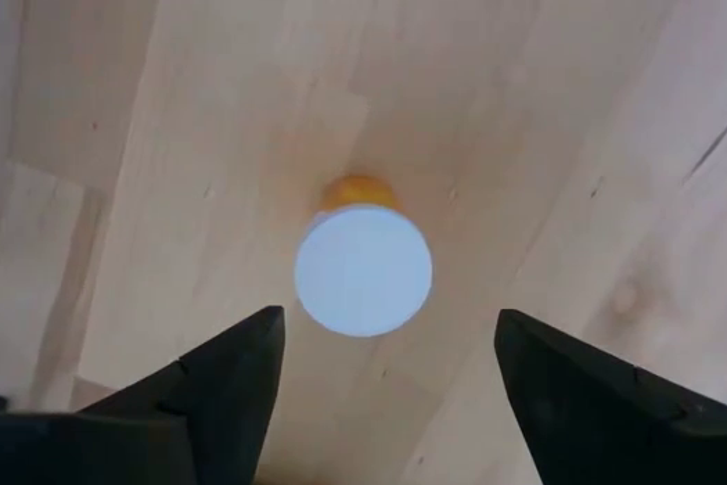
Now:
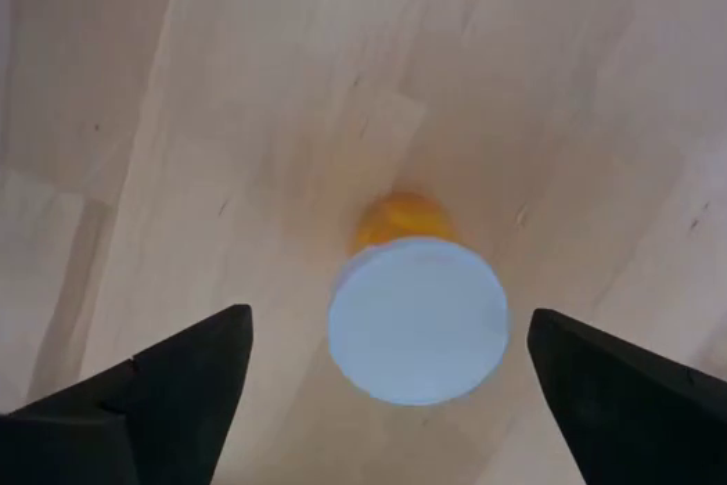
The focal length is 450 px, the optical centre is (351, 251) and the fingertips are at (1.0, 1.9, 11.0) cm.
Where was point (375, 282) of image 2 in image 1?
[326, 243]
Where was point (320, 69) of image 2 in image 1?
[284, 73]
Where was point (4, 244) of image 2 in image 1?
[14, 232]
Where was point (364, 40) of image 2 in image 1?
[320, 49]
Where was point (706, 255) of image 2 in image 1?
[604, 221]
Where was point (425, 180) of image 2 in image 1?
[374, 165]
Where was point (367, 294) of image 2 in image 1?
[320, 252]
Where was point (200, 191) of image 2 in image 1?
[184, 179]
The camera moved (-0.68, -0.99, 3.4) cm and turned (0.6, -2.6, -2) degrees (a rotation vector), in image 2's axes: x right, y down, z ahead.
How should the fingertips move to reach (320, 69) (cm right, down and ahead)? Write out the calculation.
In image 1: (284, 73)
Lens distortion: small
Without the rotation = (284, 73) rotated by (-0.6, 2.6, 2) degrees = (311, 78)
Parallax in x = 311 − 320 = -9 px, too small to triangulate
Depth by eye ≈ 15.3 cm
Right of the camera = (x − centre x) × depth / focal length = (320 − 351) × 15.3 / 450 = -1.1 cm
Down from the camera = (y − centre y) × depth / focal length = (69 − 251) × 15.3 / 450 = -6.2 cm
Offset = (right, down, depth) − fingertips = (-1.1, -6.2, 15.3) − (1.0, 1.9, 11.0) = (-2.1, -8.1, 4.3) cm
Between the fingers? no
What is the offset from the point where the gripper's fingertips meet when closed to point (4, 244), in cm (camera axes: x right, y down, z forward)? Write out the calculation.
In image 1: (14, 232)
Lens distortion: small
Without the rotation = (14, 232) rotated by (-0.6, 2.6, 2) degrees = (46, 226)
Parallax in x = 46 − 4 = 42 px
Pixels from centre = 46 − 351 = -305 px
Depth = (focal length × move right − pixels from centre × move ahead) / parallax = (450 × (-0.68) − (-305) × 3.4) / 42 = (-306 − (-1037)) / 42 = 731 / 42 = 17.4 cm
Right of the camera ≈ -13.6 cm
Down from the camera ≈ -0.3 cm
Offset = (right, down, depth) − fingertips = (-13.6, -0.3, 17.4) − (1.0, 1.9, 11.0) = (-14.6, -2.2, 6.4) cm
Between the fingers? no
